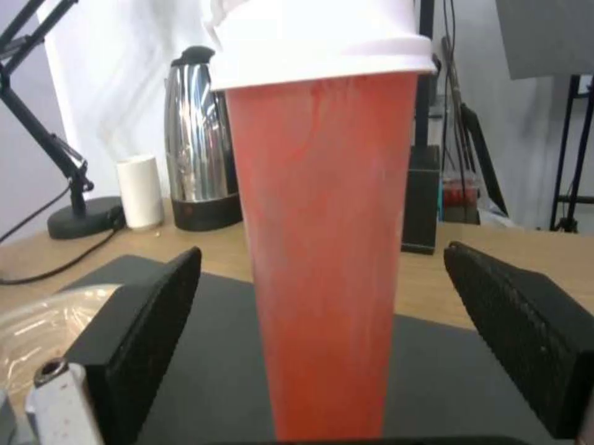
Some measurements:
[request] How far off is the point at x=157, y=84 from whoever took this picture? Tell me briefly.
[reply] Depth: 27.9 in.
[request] Depth estimate for the point at x=8, y=219, please. Tell me briefly.
[reply] Somewhere near 33.1 in.
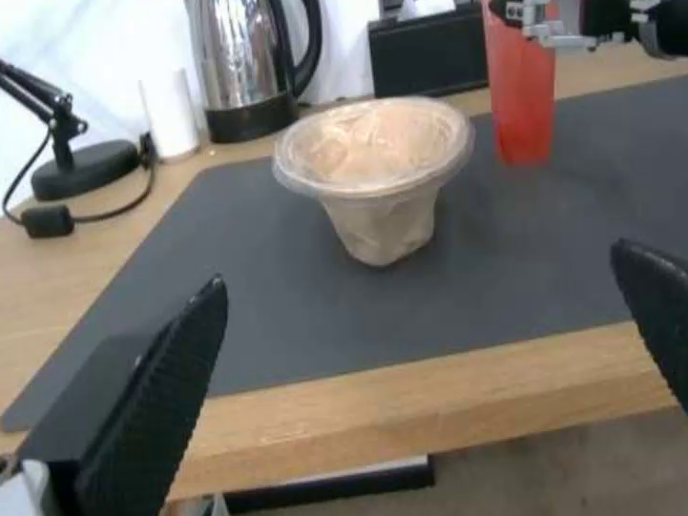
[request] How far off is the point at x=530, y=287 from whoever took this picture? Tell me briefly.
[reply] Depth: 11.3 in.
[request] Depth estimate for the point at x=677, y=295, please. Tell me briefly.
[reply] Somewhere near 3.5 in.
